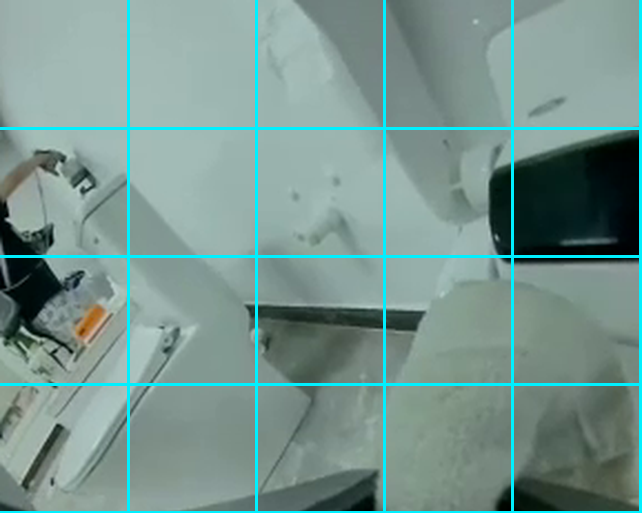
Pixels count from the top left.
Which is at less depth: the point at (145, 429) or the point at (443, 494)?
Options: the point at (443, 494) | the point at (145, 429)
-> the point at (443, 494)
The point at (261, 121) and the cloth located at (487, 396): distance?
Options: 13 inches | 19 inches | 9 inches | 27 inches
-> 27 inches
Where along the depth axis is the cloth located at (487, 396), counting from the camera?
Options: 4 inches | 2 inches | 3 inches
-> 3 inches
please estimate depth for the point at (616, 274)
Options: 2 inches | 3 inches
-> 3 inches
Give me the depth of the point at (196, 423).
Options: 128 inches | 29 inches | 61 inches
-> 29 inches
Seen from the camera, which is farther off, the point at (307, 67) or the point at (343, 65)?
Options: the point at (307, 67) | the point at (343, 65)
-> the point at (307, 67)
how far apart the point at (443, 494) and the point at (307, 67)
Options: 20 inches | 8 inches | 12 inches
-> 20 inches
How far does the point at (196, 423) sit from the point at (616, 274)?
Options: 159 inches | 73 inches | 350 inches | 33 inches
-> 33 inches
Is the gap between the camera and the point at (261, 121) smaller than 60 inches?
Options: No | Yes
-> Yes
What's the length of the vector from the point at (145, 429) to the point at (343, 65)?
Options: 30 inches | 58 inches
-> 30 inches
